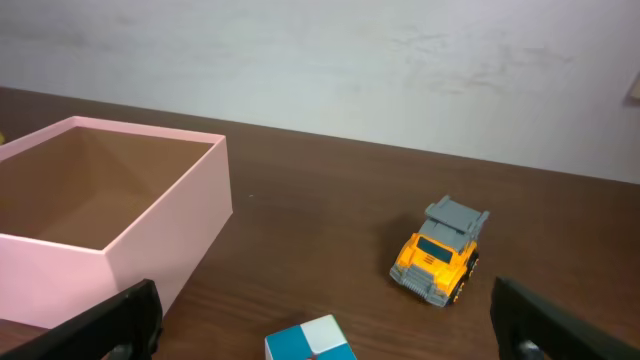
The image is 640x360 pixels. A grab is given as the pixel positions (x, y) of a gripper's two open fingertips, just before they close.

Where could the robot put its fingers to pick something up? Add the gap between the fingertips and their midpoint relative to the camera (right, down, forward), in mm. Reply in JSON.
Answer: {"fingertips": [[411, 224], [482, 263]], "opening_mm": 75, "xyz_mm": [125, 62, 317]}

